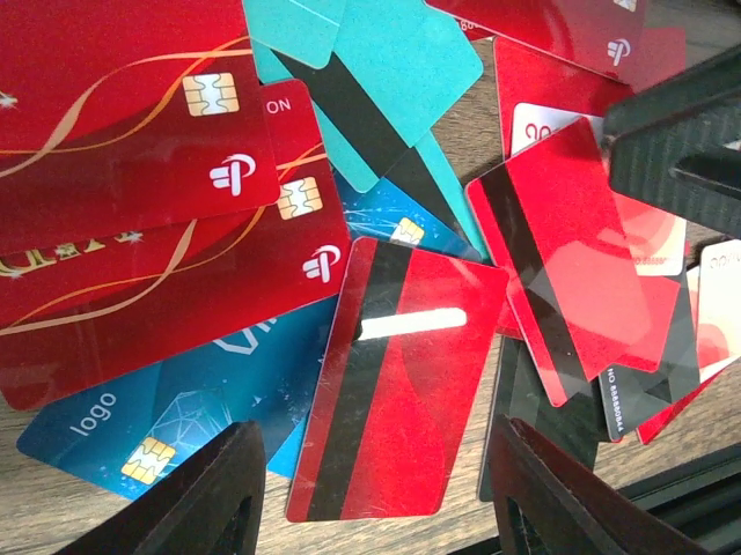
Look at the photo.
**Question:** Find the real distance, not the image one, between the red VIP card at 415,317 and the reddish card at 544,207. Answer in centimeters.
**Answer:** 6 cm

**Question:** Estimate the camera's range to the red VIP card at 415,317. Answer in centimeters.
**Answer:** 13 cm

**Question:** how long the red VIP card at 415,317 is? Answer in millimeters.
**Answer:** 85 mm

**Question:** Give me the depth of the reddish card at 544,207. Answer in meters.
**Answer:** 0.15 m

